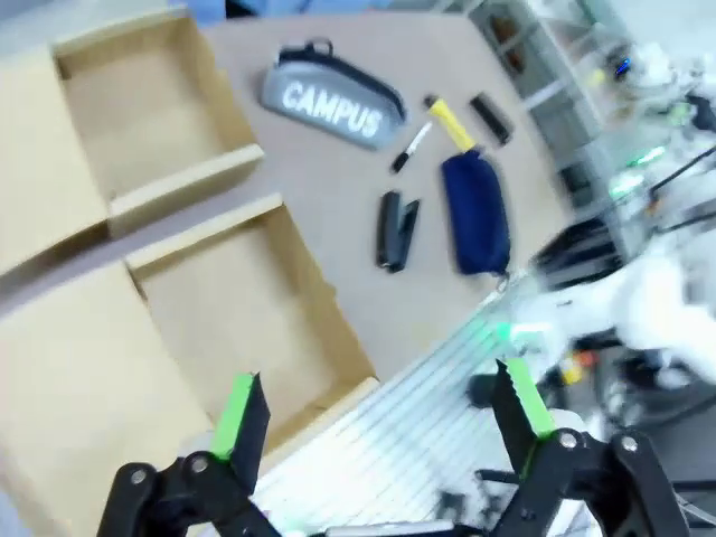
<question>Could you estimate how far the box at (258, 314) is from the camera? No need to be exact.</question>
<answer>19 inches</answer>
<question>Depth-wise, which is further back, the spot at pixel (43, 109) or the spot at pixel (219, 496)?</question>
<answer>the spot at pixel (43, 109)</answer>
<question>Which is nearer to us in this shot, the spot at pixel (293, 317) or the spot at pixel (248, 439)?</question>
<answer>the spot at pixel (248, 439)</answer>
<question>Checking: how far is the spot at pixel (269, 329) from my camera right now? No need to be exact.</question>
<answer>19 inches</answer>
<question>Does the camera see the spot at pixel (350, 266) at a greater distance than the spot at pixel (115, 154)? Reply YES or NO.</question>
<answer>YES</answer>
